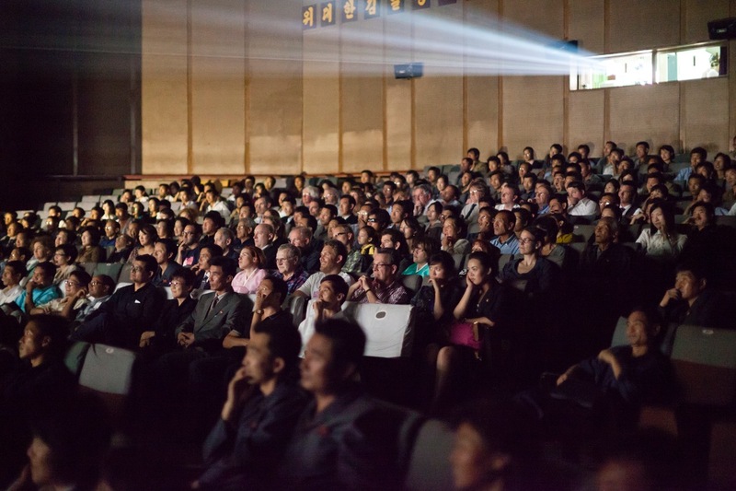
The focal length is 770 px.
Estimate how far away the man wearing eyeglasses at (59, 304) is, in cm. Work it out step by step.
Endpoints: (32, 314), (81, 269)
Real span ≈ 34.0 cm
Span in pixels = √((81 − 32)² + (314 − 269)²) = 67 px
Distance = focal length × real span ÷ span in pixels = 770 × 34.0 ÷ 67 = 390.7 cm
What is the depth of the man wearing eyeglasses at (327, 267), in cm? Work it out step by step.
Endpoints: (340, 241), (305, 298)
Real span ≈ 32.4 cm
Span in pixels = √((340 − 305)² + (298 − 241)²) = 67 px
Distance = focal length × real span ÷ span in pixels = 770 × 32.4 ÷ 67 = 372.4 cm
